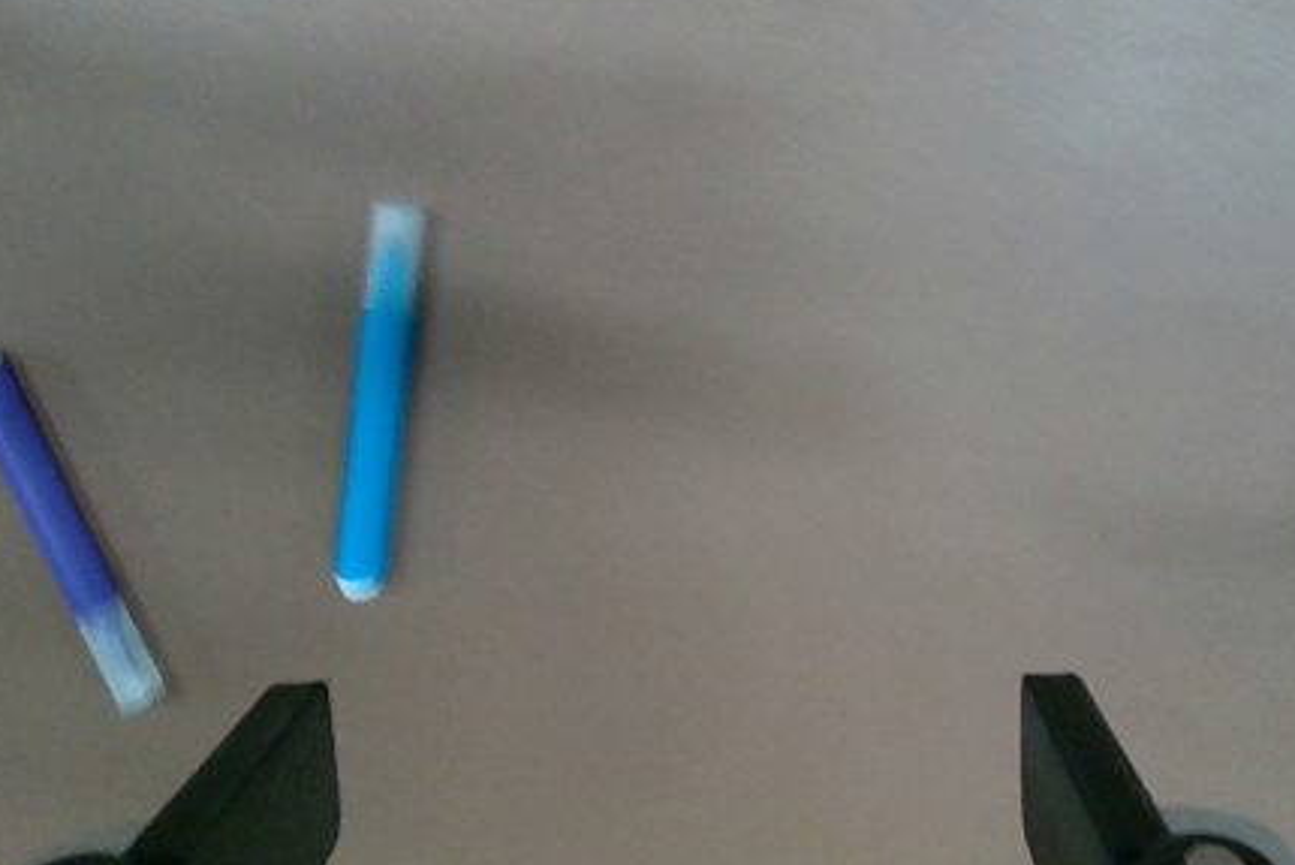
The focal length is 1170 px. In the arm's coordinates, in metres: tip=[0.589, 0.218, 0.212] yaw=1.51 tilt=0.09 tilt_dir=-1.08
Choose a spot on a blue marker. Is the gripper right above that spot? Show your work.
Blue marker: pixel (383, 342)
Where the gripper would land: (769, 350)
Offset right in the picture ≈ -0.123 m
Offset up in the picture ≈ 0.005 m
Picture right, in the arm's axes = (cos(yaw), sin(yaw)) = (cos(1.51), sin(1.51)) = (0.061, 0.998)
Picture up, in the arm's axes = (-sin(yaw), cos(yaw)) = (-0.998, 0.061)
Move = offset right × picture right + offset up × picture up = -0.123 × (0.061, 0.998) + 0.005 × (-0.998, 0.061) = (-0.012, -0.122) m
New position = tip + move = (0.589, 0.218) + (-0.012, -0.122) = (0.577, 0.096) m
Distance to move = √((-0.012)² + (-0.122)²) = 0.123 m
Lined up (within 0.02 m)? 0.123 ≥ 0.02, so no
